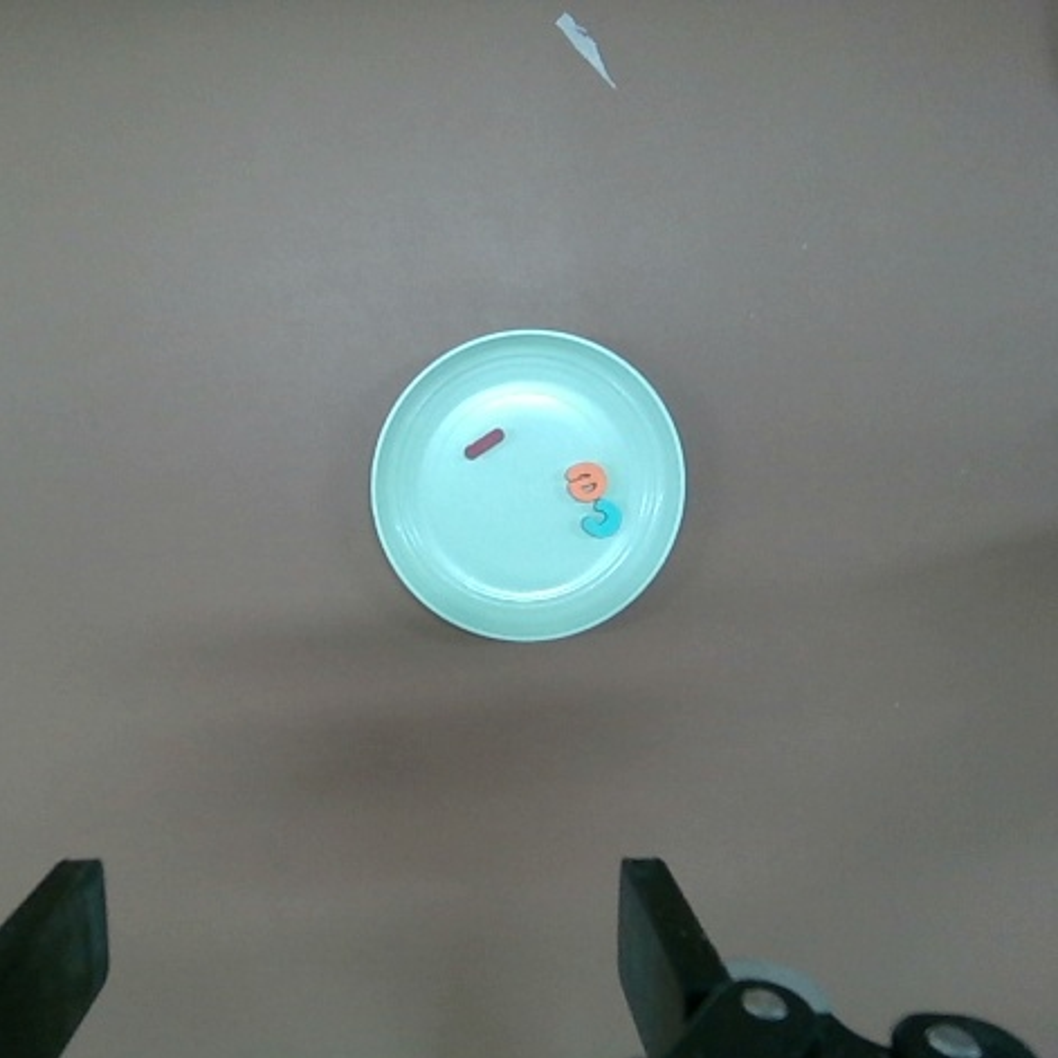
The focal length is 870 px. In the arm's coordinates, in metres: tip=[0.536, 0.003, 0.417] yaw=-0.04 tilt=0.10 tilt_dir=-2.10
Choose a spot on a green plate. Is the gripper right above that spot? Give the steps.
Green plate: at (486, 533)
Going straight down, the gripper lands at: (435, 531)
Gap right in the image ≈ 0.033 m
Gap up in the image ≈ -0.002 m
Image right, in the arm's axes = (cos(yaw), sin(yaw)) = (cos(-0.04), sin(-0.04)) = (0.999, -0.040)
Image up, in the arm's axes = (-sin(yaw), cos(yaw)) = (0.040, 0.999)
Move = gap right × image right + gap up × image up = 0.033 × (0.999, -0.040) + (-0.002) × (0.040, 0.999) = (0.033, -0.003) m
Goal = tip + move = (0.536, 0.003) + (0.033, -0.003) = (0.569, 0.000) m
Distance to move = √(0.033² + (-0.003)²) = 0.033 m
Lined up (within 0.02 m)? 0.033 ≥ 0.02, so no
